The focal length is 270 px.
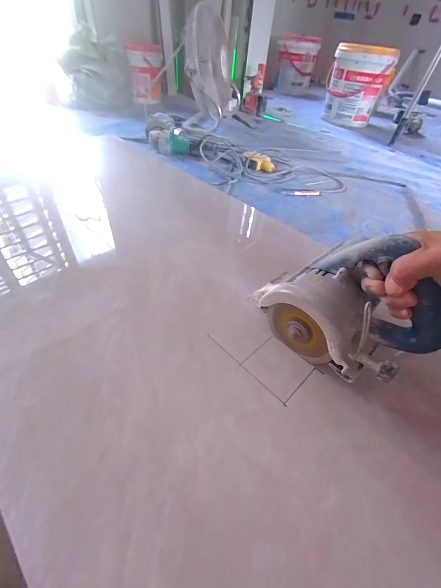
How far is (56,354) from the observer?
345mm

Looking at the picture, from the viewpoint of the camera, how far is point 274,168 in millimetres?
986

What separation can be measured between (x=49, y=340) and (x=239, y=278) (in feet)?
0.955

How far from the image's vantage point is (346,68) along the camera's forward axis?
1.359 metres

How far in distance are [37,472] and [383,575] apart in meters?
0.312

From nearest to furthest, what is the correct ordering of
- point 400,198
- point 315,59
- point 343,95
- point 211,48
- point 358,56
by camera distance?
point 400,198 < point 211,48 < point 358,56 < point 343,95 < point 315,59

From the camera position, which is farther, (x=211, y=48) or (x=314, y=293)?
(x=211, y=48)

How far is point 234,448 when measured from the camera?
285 millimetres

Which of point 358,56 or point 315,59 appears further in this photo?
point 315,59

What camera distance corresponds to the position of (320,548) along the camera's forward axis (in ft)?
0.765

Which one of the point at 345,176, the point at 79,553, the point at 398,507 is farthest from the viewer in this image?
the point at 345,176

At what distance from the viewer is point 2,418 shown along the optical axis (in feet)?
0.935

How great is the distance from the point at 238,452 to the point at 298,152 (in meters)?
1.141

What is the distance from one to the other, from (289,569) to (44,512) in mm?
212

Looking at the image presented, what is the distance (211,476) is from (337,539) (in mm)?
119

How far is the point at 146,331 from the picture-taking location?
0.378 m

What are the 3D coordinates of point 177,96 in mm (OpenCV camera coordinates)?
(-257, -1168, 1617)

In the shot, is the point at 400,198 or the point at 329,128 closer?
the point at 400,198

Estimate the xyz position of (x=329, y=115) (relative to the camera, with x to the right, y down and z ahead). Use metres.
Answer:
(0.606, -0.992, 1.524)

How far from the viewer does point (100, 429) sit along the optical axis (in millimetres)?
283

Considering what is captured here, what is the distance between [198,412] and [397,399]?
0.242m

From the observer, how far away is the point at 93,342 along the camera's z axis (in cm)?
36.2

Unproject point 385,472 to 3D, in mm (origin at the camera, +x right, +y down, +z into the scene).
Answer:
(169, 183, 281)
